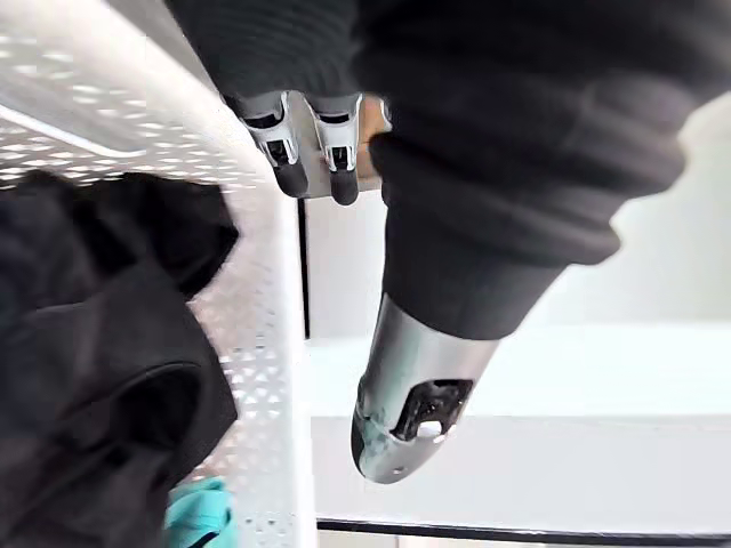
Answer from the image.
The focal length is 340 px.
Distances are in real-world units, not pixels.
Could you work out the distance between the spot at pixel <417, 267> and the spot at pixel <73, 29>? Round it.
Answer:
approximately 13 centimeters
How far is the spot at pixel <67, 123> from me, looking through this camera? Round it.
Answer:
approximately 13 centimeters
Can you measure the spot at pixel <67, 123> to the spot at pixel <384, 192>? Round it.
Answer:
approximately 14 centimeters
From the camera, how far is the spot at pixel <501, 321>? Round it.
Answer:
approximately 7 centimeters
How much farther away does the spot at pixel <73, 29> sit than the spot at pixel <417, 267>? Round it.
Answer:
approximately 4 centimeters
